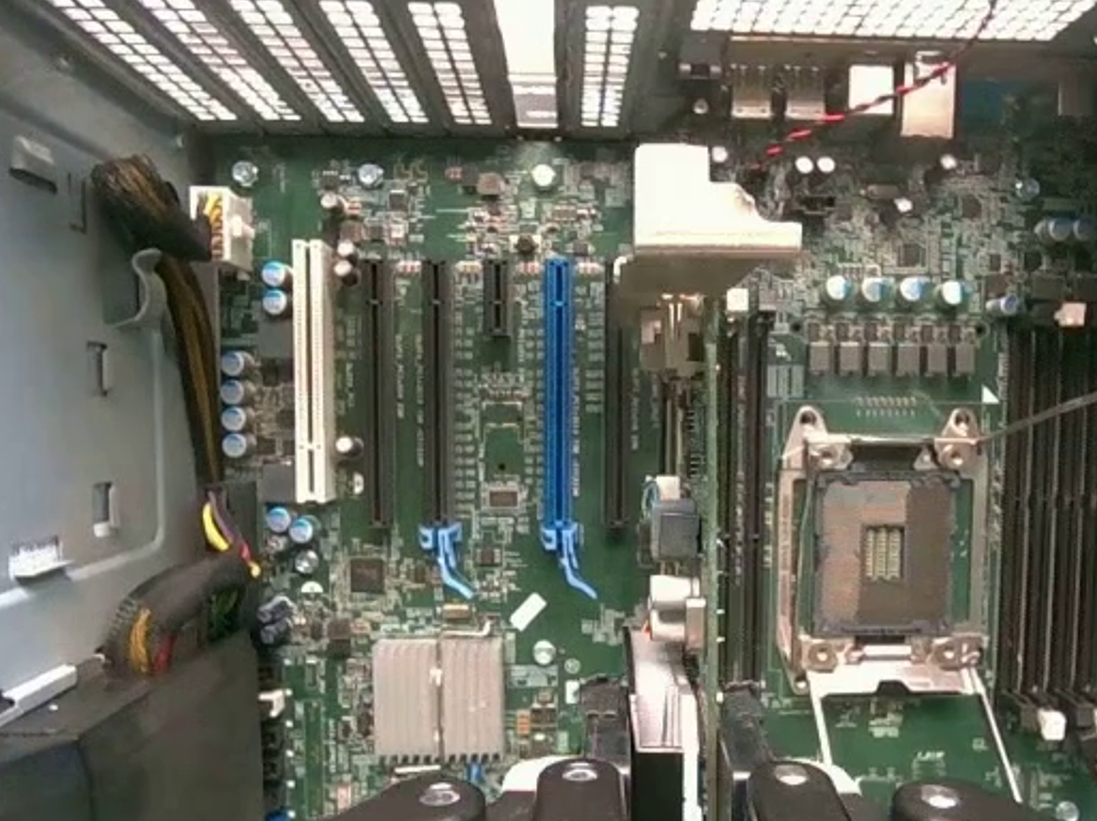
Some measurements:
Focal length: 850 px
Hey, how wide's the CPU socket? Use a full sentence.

The real-world width of the CPU socket is close to 76 millimetres.

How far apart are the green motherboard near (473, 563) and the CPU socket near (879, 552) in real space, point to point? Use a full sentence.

The Euclidean distance from the green motherboard to the CPU socket measures 144 millimetres.

